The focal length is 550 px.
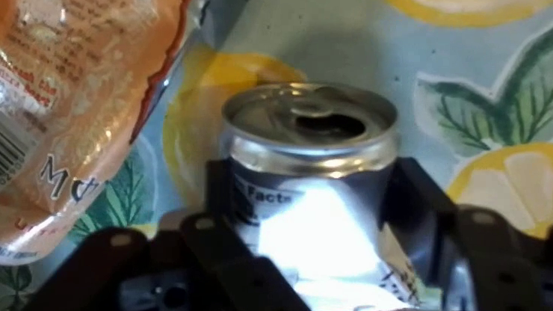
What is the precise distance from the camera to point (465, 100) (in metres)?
0.200

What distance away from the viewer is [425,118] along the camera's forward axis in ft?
0.667

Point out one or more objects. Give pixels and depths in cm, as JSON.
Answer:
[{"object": "silver can", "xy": [311, 161], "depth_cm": 15.1}, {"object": "orange can", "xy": [69, 54], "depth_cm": 17.0}]

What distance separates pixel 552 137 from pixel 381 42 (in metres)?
0.069

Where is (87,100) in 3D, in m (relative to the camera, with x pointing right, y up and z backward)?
(-0.059, 0.017, -0.167)

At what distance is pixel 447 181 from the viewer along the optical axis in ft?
0.698

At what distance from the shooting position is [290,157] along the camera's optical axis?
0.150 m

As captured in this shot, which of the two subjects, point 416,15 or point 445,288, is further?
point 416,15

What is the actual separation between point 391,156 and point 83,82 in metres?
0.097

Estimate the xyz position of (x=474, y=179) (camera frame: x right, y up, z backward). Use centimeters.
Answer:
(7.2, -0.9, -21.2)

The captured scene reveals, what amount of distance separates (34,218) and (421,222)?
0.380 feet

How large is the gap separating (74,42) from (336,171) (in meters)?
0.092

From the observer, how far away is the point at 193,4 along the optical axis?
151 millimetres

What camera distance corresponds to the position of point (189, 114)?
207mm

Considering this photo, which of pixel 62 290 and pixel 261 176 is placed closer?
pixel 62 290

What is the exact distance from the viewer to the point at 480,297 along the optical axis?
0.319 feet

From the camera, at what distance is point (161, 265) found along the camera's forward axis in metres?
0.116

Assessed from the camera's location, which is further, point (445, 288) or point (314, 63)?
point (314, 63)
